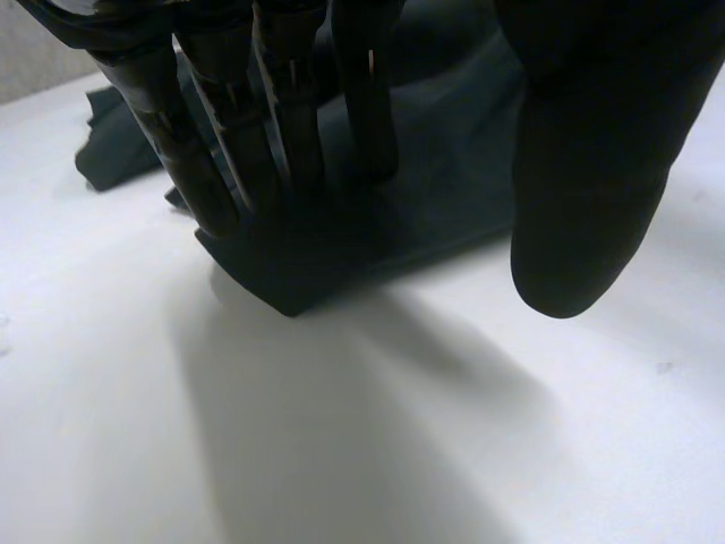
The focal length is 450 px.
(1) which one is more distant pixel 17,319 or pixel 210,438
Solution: pixel 17,319
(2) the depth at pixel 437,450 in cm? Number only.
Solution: 13.5
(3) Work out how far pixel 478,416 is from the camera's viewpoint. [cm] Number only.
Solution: 14.1
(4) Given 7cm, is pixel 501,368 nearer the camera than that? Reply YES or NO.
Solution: NO
